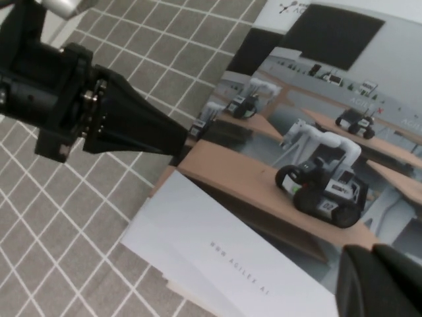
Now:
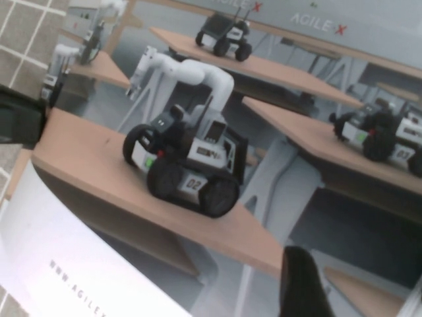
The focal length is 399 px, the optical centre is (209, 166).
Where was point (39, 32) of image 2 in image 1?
[189, 93]
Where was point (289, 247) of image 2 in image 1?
on the gripper
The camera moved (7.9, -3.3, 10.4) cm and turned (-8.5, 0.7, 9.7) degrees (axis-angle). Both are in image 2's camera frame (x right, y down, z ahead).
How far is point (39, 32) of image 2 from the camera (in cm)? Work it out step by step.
Same point in image 1: (189, 93)
Lens distortion: small
Without the rotation = (189, 93) rotated by (8.5, -0.7, -9.7) degrees = (166, 35)
Shift in x = 166 − 39 = 127 px
Pixels from centre = 166 − 209 = -43 px
Depth = (focal length × move right − pixels from centre × move ahead) / shift = (399 × 7.9 − (-43) × 10.4) / 127 = (3152.1 − (-447.2)) / 127 = 3599.3 / 127 = 28.3 cm
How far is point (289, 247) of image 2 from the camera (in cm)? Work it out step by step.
Same point in image 1: it moves with the camera, so can't triangulate
Depth by eye ≈ 11.5 cm
